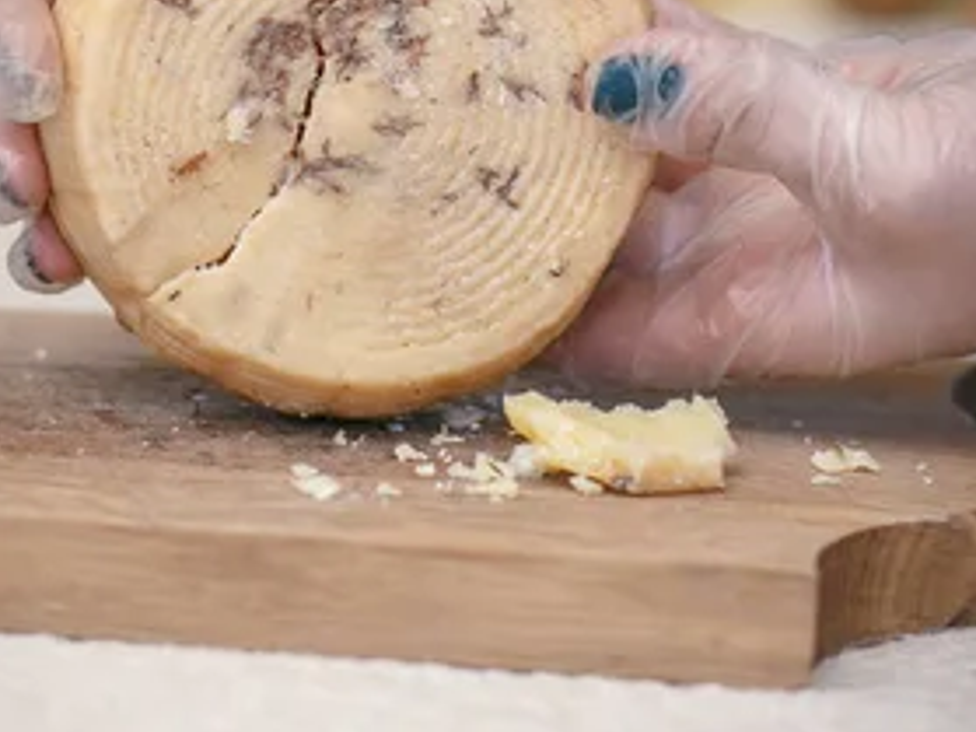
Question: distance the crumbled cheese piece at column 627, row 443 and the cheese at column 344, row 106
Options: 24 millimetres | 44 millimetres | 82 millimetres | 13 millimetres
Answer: 82 millimetres

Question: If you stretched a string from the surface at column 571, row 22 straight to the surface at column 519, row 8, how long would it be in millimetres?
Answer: 11 millimetres

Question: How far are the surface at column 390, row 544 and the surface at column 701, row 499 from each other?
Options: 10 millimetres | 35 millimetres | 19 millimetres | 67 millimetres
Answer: 67 millimetres

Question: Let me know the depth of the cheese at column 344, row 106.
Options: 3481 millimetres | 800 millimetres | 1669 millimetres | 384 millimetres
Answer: 800 millimetres

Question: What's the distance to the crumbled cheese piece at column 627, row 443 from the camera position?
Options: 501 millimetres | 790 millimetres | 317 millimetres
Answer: 790 millimetres

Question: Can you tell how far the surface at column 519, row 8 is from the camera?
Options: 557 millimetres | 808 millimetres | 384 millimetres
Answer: 808 millimetres

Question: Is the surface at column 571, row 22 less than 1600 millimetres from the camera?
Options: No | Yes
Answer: Yes

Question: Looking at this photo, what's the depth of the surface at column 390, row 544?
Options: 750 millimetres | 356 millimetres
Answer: 750 millimetres

